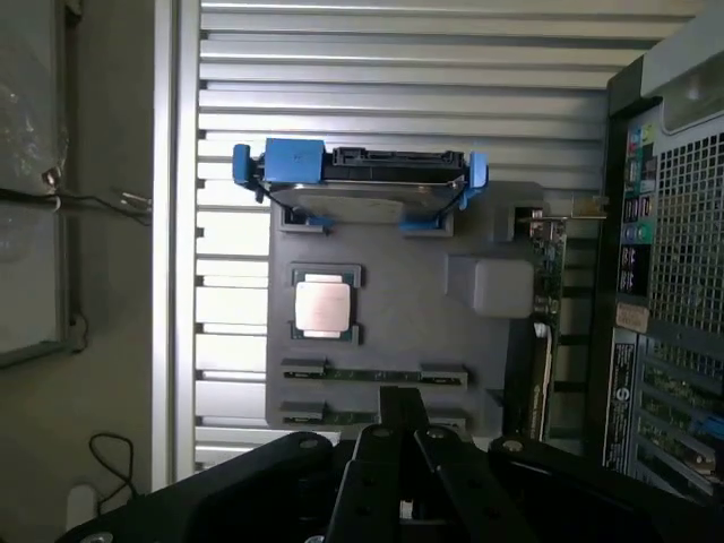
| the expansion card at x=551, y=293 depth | 282 mm. |
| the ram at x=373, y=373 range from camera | 359 mm. |
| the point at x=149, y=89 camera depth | 1174 mm. |
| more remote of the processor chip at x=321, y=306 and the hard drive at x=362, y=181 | The processor chip. |
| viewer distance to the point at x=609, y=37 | 349 mm. |
